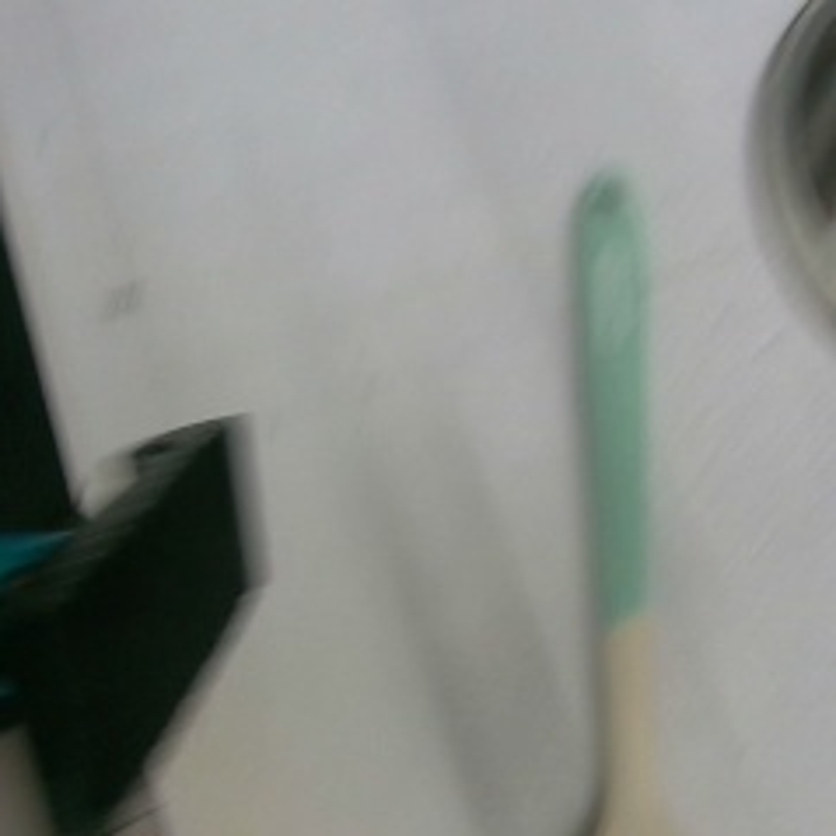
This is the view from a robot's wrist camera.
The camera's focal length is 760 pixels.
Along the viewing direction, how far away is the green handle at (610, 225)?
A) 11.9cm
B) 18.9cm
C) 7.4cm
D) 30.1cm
B
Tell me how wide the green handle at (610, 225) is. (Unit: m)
0.013m
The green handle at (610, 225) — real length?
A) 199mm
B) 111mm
B
